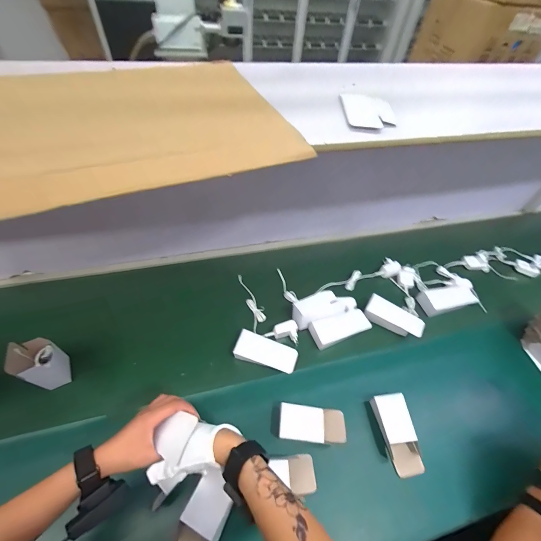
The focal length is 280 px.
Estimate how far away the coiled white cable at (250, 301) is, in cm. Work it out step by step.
Opposite edges: (239, 274), (256, 332)
True size: about 17.0 cm
Size in the image = sqrt((256 - 239)^2 + (332 - 274)^2) = 60 px
Depth = focal length * true size / size in the image = 280 * 17.0 / 60 = 79.3 cm
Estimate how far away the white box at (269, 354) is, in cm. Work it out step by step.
Opposite edges: (236, 341), (296, 361)
True size: about 15.3 cm
Size in the image = sqrt((296 - 236)^2 + (361 - 341)^2) = 63 px
Depth = focal length * true size / size in the image = 280 * 15.3 / 63 = 68.0 cm
